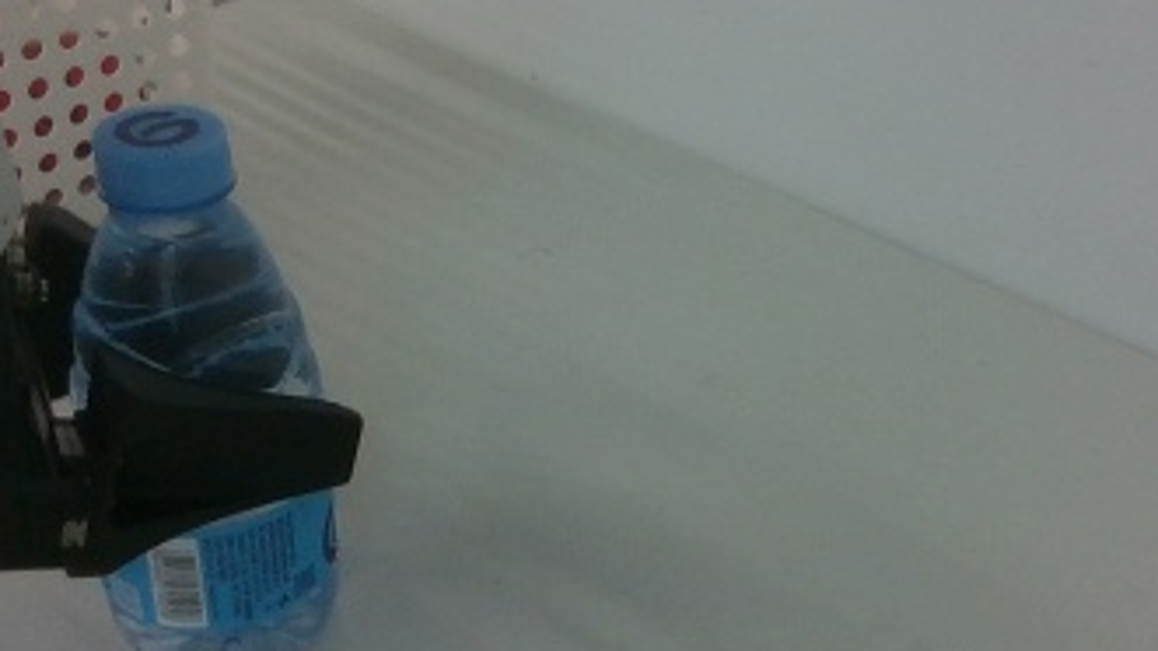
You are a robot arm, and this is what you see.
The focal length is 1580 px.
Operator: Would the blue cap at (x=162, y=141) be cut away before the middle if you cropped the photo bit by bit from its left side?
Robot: yes
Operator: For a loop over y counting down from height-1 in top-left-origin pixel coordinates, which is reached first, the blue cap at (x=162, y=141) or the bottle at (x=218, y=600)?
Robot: the bottle
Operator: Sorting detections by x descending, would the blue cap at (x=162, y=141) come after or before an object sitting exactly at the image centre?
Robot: after
